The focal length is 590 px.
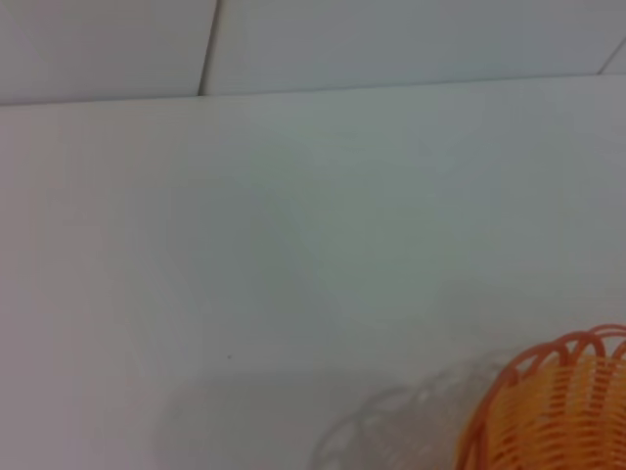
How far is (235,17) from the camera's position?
32.9cm

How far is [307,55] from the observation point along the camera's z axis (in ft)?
1.231

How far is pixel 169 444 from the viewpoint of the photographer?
0.222 metres

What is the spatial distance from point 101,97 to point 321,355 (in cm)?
19.1

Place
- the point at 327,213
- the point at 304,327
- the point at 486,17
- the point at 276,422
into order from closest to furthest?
the point at 276,422
the point at 304,327
the point at 327,213
the point at 486,17

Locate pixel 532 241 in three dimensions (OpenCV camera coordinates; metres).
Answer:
(0.139, 0.002, 0.370)

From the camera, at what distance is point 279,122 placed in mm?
372

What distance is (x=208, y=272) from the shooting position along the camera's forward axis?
280mm

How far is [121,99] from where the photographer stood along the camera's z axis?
0.342 meters

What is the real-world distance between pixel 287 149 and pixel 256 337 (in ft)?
0.442

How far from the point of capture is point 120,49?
0.315 meters

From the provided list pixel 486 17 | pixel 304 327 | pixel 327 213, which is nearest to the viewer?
pixel 304 327

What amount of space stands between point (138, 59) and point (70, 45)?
36mm

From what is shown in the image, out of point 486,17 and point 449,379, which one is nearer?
point 449,379

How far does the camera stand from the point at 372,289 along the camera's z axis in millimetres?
304

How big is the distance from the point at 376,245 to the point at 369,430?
0.108 meters

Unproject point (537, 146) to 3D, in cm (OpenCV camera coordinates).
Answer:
(17.2, -6.8, 44.6)

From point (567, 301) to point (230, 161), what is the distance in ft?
0.680

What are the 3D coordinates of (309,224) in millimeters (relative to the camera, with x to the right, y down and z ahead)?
(2, -7, 320)

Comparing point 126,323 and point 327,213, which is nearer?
point 126,323

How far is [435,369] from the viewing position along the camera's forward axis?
11.11 inches

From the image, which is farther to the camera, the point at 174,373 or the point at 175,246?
the point at 175,246

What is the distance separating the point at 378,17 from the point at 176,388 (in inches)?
10.24
